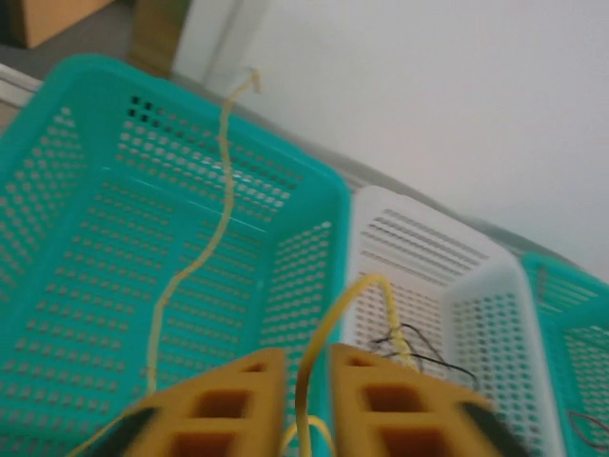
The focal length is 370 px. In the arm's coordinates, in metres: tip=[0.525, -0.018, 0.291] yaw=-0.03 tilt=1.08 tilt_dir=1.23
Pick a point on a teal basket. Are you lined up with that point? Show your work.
Teal basket: at (112, 180)
Where the gripper would land, going straight down: (303, 361)
Error right in the picture ≈ -0.066 m
Error up in the picture ≈ 0.201 m
Picture right, in the arm's axes = (cos(yaw), sin(yaw)) = (cos(-0.03), sin(-0.03)) = (1.000, -0.030)
Picture up, in the arm's axes = (-sin(yaw), cos(yaw)) = (0.030, 1.000)
Move = error right · picture right + error up · picture up = -0.066 · (1.000, -0.030) + 0.201 · (0.030, 1.000) = (-0.060, 0.203) m
New position = tip + move = (0.525, -0.018) + (-0.060, 0.203) = (0.465, 0.185) m
Length of the move = √((-0.060)² + 0.203²) = 0.212 m
Lined up (within 0.02 m)? 0.212 ≥ 0.02, so no
